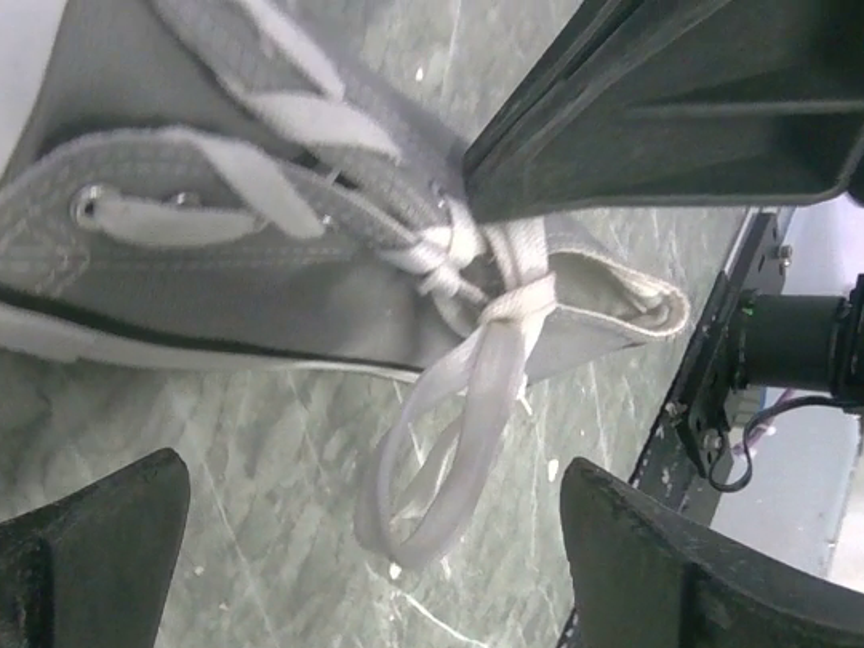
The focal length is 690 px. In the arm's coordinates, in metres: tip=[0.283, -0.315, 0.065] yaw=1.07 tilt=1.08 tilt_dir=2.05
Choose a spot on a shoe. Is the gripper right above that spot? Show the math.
Shoe: at (120, 183)
Going straight down, the gripper lands at: (222, 439)
Offset right in the image ~ -0.049 m
Offset up in the image ~ 0.055 m
Image right, in the arm's axes = (cos(yaw), sin(yaw)) = (cos(1.07), sin(1.07)) = (0.480, 0.877)
Image up, in the arm's axes = (-sin(yaw), cos(yaw)) = (-0.877, 0.480)
Move = offset right * image right + offset up * image up = -0.049 * (0.480, 0.877) + 0.055 * (-0.877, 0.480) = (-0.072, -0.017) m
Target = tip + move = (0.283, -0.315) + (-0.072, -0.017) = (0.211, -0.332) m
Distance to move = sqrt((-0.072)**2 + (-0.017)**2) = 0.074 m
Lined up (within 0.02 m)? 0.074 >= 0.02, so no
